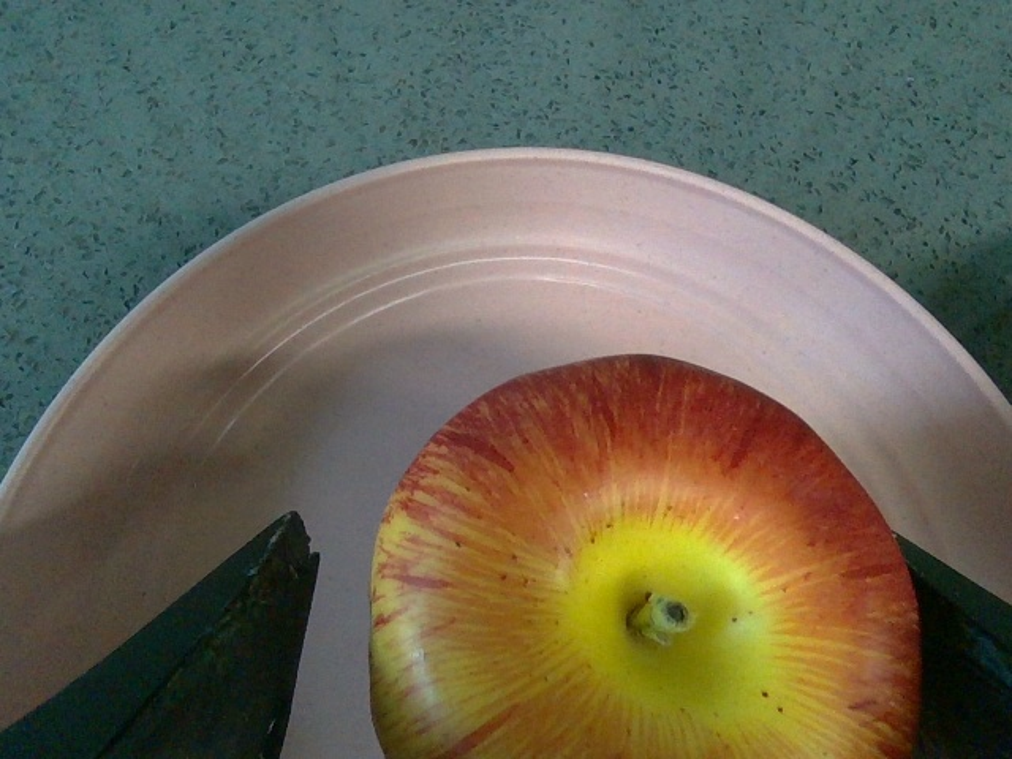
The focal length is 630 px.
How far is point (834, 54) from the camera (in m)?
0.200
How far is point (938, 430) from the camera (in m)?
0.125
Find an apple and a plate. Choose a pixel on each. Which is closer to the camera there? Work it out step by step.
Apple: pixel (630, 562), depth ≈ 7.2 cm
Plate: pixel (279, 380), depth ≈ 14.1 cm
Compare the depths: 7.2 < 14.1
Closer: apple
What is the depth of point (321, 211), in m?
0.138
